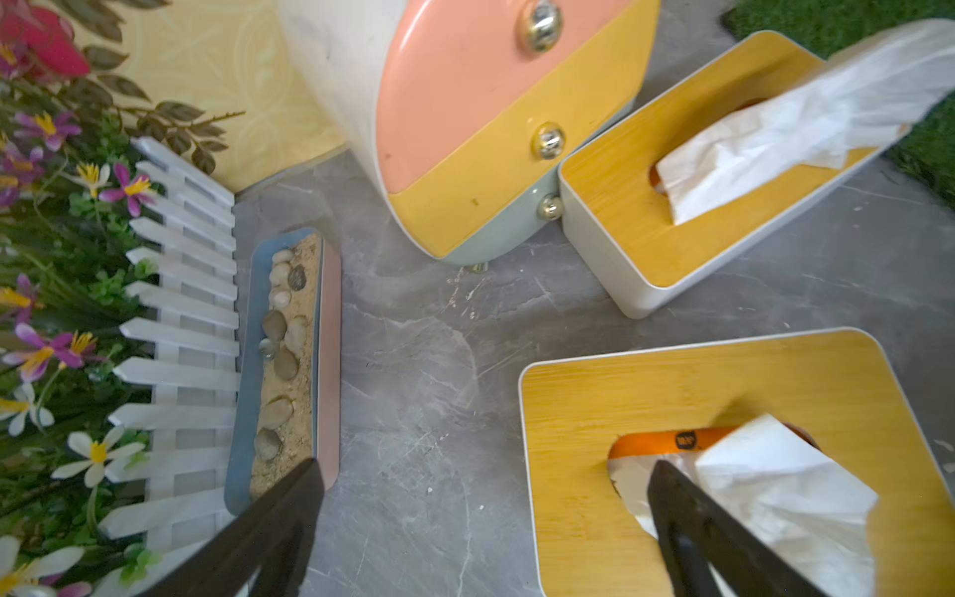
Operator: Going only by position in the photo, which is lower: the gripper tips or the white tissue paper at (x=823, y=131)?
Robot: the gripper tips
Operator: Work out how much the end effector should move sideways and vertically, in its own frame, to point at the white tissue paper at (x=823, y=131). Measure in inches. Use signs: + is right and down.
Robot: (7.8, -3.0)
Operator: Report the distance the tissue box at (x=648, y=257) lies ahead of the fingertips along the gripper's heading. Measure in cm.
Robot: 15.7
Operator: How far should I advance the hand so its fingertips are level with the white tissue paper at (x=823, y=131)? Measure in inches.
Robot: 5.8
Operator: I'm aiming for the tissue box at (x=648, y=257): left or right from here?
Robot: right
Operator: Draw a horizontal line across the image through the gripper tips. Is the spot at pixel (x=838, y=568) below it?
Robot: yes
